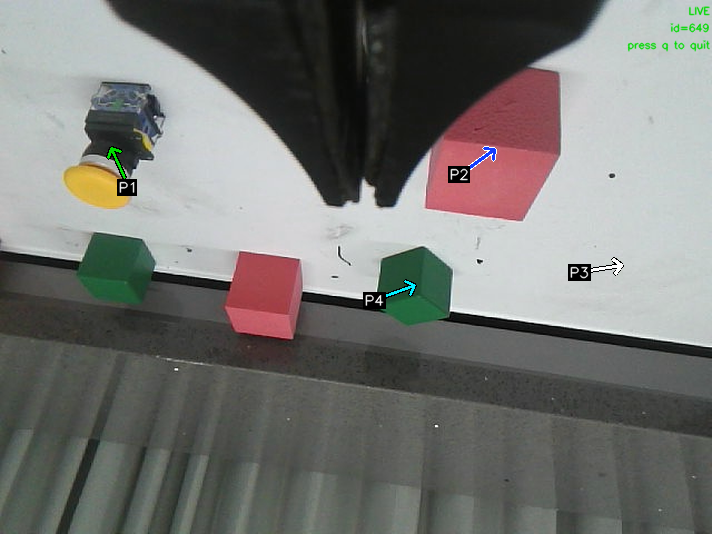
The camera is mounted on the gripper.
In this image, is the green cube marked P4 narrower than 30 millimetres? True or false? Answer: false
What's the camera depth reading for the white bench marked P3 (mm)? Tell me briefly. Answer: Depth: 460 millimetres.
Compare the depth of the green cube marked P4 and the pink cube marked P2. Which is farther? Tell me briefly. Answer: The green cube, it's more distant.
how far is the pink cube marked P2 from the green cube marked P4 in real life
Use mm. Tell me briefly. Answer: 201 millimetres
